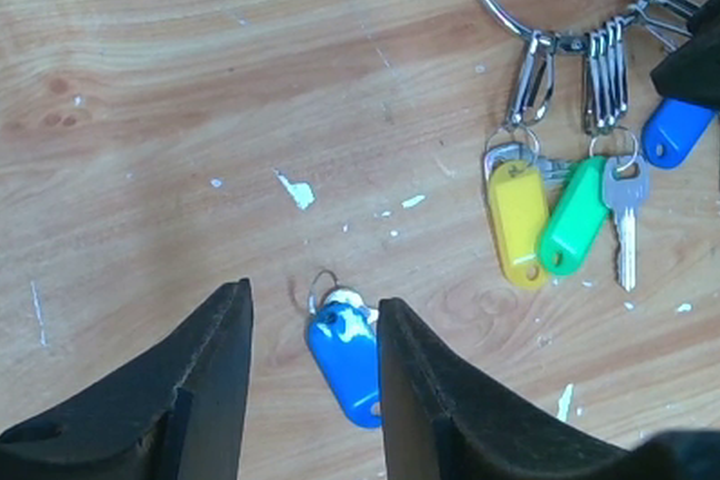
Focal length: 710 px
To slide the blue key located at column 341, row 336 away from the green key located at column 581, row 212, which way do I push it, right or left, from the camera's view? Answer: left
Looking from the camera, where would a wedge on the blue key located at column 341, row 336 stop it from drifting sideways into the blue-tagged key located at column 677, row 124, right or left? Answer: right
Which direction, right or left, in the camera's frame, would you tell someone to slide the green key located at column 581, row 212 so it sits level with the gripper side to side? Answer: left
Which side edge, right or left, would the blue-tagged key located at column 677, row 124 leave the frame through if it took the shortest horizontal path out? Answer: right
